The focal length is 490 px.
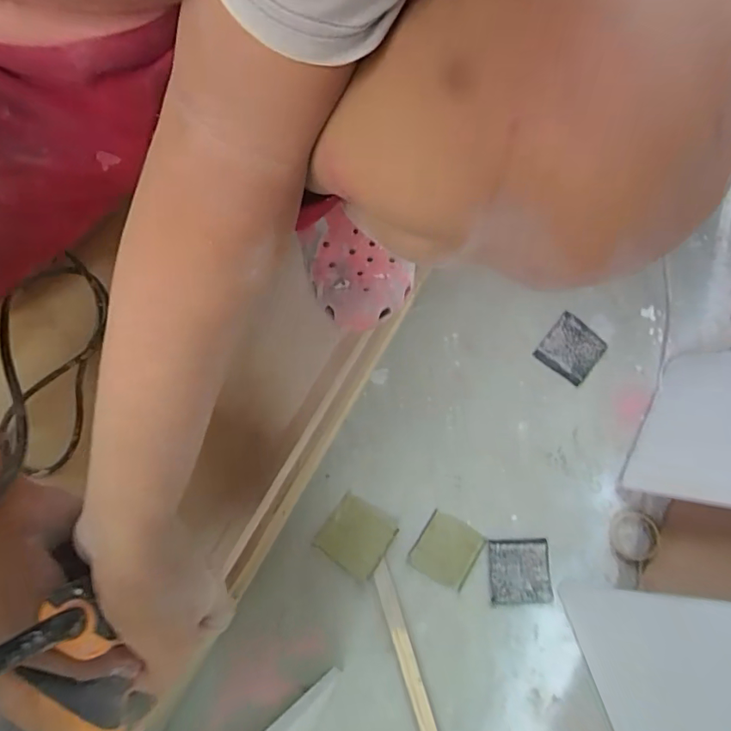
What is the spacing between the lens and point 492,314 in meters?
1.031

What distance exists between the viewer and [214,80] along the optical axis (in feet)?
0.699

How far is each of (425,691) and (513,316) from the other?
0.720m

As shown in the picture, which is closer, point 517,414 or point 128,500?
point 128,500

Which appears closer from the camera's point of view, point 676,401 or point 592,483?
point 592,483

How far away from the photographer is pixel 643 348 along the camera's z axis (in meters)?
1.047

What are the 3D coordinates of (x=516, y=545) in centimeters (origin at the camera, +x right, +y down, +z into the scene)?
(28.0, 33.4, 91.6)

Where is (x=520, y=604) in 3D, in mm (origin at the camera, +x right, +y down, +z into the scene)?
(280, 430, 891)

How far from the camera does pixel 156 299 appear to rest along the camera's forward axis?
24.9 cm

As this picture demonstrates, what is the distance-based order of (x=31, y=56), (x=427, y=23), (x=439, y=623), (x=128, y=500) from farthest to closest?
(x=439, y=623), (x=31, y=56), (x=128, y=500), (x=427, y=23)

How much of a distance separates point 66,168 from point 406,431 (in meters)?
0.765

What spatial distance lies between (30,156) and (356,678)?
0.883m

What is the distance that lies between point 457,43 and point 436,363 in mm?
872

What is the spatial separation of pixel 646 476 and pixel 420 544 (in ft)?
2.191

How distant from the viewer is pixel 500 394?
1.003 meters

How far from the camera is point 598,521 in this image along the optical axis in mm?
946

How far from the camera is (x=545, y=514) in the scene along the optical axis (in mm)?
934

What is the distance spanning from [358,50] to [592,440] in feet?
3.227

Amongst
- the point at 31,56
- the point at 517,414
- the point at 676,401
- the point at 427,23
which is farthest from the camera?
the point at 676,401

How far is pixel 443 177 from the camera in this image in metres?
0.183

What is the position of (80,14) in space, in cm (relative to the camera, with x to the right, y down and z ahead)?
(-15.0, -18.4, 25.9)

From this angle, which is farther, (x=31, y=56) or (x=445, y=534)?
(x=445, y=534)

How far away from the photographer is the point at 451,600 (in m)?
0.898
